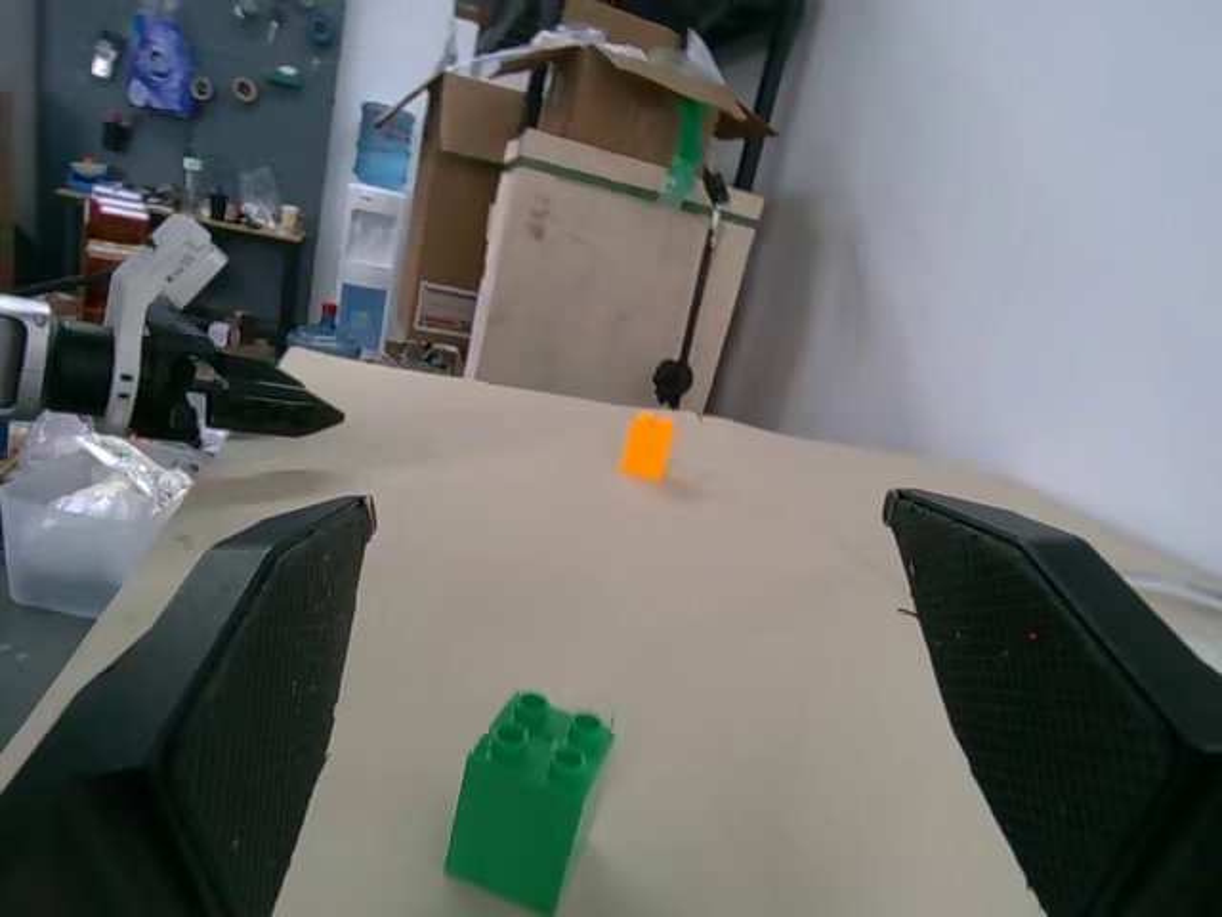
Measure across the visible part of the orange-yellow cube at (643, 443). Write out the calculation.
Physical size ≈ 3.5 cm
Endpoints: (624, 439), (671, 449)
Size in pixels = √((671 - 624)² + (449 - 439)²) = 48 px
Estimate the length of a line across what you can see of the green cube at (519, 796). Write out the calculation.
Physical size ≈ 3.2 cm
Endpoints: (462, 777), (585, 819)
Size in pixels = √((585 - 462)² + (819 - 777)²) = 130 px
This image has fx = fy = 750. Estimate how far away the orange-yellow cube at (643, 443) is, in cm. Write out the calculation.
Depth = focal length × physical size / size in pixels = 750 × 3.5 / 48 = 54.7 cm
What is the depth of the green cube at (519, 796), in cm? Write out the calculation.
Depth = focal length × physical size / size in pixels = 750 × 3.2 / 130 = 18.5 cm
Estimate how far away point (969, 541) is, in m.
0.084
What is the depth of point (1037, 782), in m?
0.071
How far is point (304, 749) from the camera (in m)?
0.079
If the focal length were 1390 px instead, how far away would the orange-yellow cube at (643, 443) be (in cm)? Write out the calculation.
Depth = focal length × physical size / size in pixels = 1390 × 3.5 / 48 = 101.4 cm
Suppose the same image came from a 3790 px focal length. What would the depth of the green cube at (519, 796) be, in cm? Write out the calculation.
Depth = focal length × physical size / size in pixels = 3790 × 3.2 / 130 = 93.3 cm
